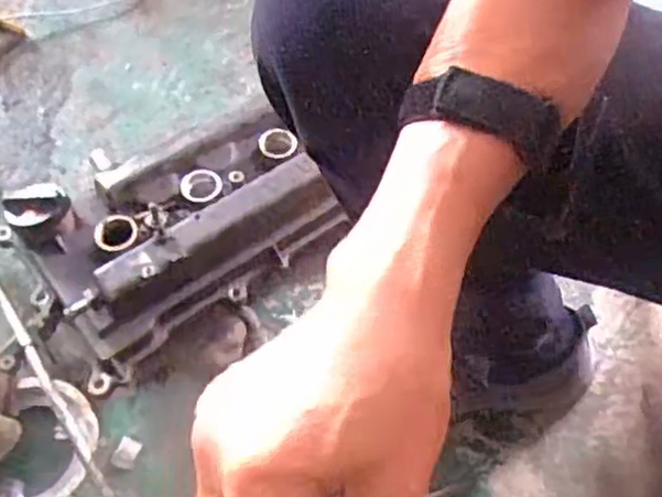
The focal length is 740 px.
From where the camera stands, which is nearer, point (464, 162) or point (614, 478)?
point (464, 162)

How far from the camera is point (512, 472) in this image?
2.170ft

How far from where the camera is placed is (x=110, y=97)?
85.6cm

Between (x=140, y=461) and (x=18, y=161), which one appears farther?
(x=18, y=161)

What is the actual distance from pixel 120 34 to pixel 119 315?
40.7cm

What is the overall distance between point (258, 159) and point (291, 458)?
51.3 cm

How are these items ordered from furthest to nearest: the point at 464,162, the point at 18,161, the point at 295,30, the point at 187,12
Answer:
1. the point at 187,12
2. the point at 18,161
3. the point at 295,30
4. the point at 464,162

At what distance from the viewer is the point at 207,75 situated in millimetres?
871

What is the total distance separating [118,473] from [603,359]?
0.449 metres

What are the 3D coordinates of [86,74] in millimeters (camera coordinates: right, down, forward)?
(-278, -200, 864)

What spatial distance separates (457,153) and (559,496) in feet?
1.543

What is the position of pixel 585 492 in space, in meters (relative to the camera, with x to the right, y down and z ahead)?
(0.223, 0.212, 0.653)

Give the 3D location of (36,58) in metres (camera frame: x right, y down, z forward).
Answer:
(-0.340, -0.221, 0.880)

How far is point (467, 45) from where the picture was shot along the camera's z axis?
1.006ft

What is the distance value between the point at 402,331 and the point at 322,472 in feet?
0.175

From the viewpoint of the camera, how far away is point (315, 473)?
0.237m

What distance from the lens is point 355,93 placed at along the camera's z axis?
0.415 metres

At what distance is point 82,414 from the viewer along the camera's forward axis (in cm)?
67.0

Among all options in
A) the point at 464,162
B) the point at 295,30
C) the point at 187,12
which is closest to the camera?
the point at 464,162

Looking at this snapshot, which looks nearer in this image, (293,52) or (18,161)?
(293,52)

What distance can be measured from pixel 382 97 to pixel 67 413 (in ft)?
1.353

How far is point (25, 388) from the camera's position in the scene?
687 millimetres

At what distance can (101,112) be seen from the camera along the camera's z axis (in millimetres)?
848
